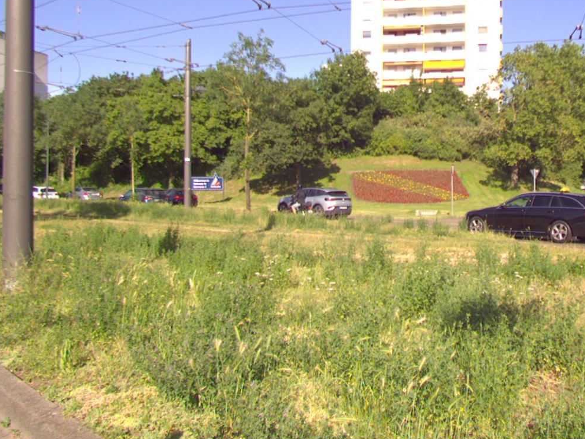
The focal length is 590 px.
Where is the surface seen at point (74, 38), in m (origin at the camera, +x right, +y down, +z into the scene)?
(-5.91, -4.85, 17.02)

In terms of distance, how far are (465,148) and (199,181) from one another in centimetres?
2311

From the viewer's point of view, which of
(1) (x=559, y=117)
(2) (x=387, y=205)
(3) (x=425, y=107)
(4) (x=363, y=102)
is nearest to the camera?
(2) (x=387, y=205)

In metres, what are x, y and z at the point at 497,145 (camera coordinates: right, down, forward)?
(16.03, -5.62, 44.25)

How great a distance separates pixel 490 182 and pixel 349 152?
13374 millimetres

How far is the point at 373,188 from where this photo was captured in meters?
46.4

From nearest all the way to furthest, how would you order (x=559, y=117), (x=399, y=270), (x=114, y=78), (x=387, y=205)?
(x=399, y=270)
(x=387, y=205)
(x=559, y=117)
(x=114, y=78)

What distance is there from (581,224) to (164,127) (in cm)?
4437

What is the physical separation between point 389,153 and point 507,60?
14062 millimetres

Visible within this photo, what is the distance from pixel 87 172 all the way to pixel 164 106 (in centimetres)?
2682

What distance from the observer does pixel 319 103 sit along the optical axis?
1733 inches

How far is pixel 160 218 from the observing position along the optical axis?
2396 cm

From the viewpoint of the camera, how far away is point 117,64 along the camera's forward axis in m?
27.3

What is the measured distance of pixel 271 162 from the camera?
4365 cm

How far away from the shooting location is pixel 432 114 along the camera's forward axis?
55727 millimetres

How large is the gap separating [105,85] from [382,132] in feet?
95.5

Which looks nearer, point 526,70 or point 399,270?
point 399,270

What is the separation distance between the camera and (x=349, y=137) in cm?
5161

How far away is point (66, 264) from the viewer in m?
8.03

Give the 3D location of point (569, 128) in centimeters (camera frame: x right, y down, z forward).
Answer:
(2083, -660, 4156)

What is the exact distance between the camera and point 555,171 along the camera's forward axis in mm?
46144

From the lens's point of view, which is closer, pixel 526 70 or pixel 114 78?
pixel 526 70
